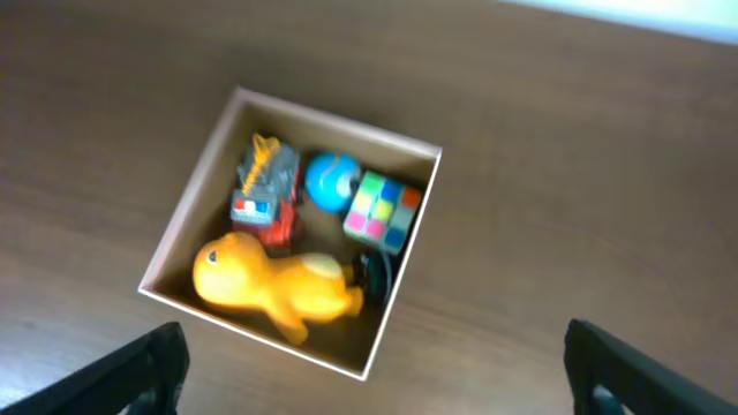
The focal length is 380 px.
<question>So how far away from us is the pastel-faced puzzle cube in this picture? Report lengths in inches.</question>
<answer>13 in</answer>
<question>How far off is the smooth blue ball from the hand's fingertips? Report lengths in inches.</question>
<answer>10 in</answer>
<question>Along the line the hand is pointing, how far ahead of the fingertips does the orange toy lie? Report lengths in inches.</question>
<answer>7 in</answer>
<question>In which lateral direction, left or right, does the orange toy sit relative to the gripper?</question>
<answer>left</answer>
